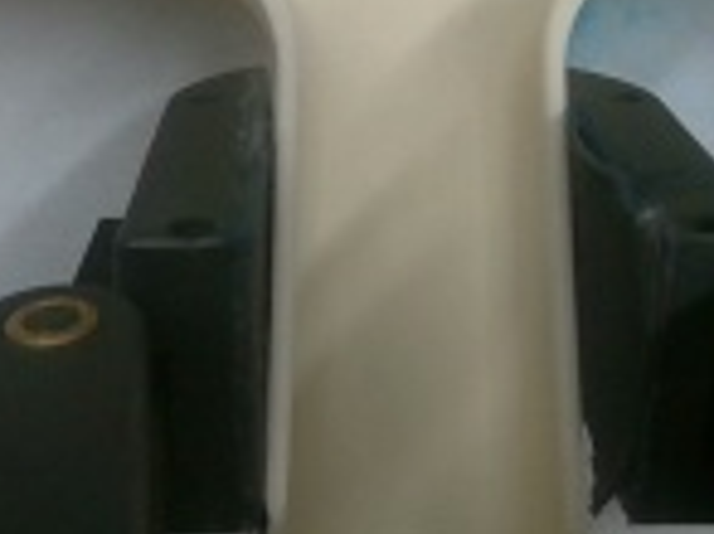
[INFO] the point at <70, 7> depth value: 11.0 centimetres.
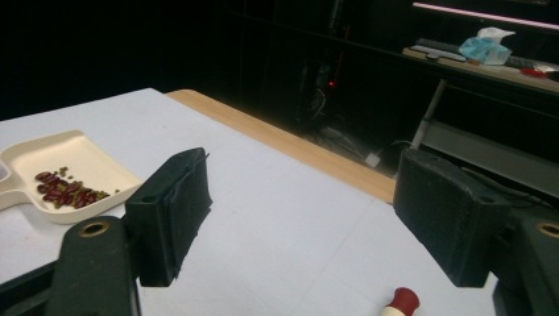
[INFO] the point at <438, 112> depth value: 146.6 centimetres.
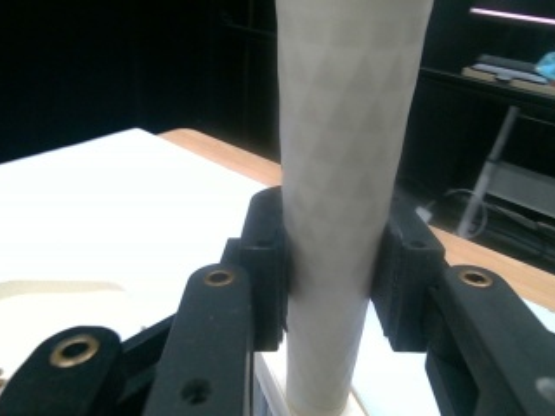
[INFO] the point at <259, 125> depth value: 151.2 centimetres.
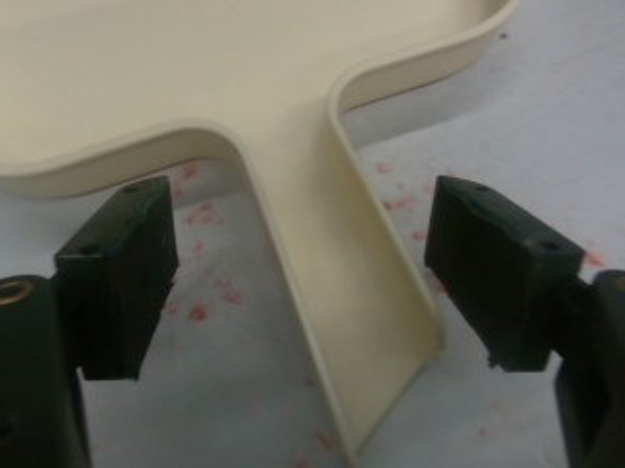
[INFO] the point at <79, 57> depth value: 13.3 centimetres.
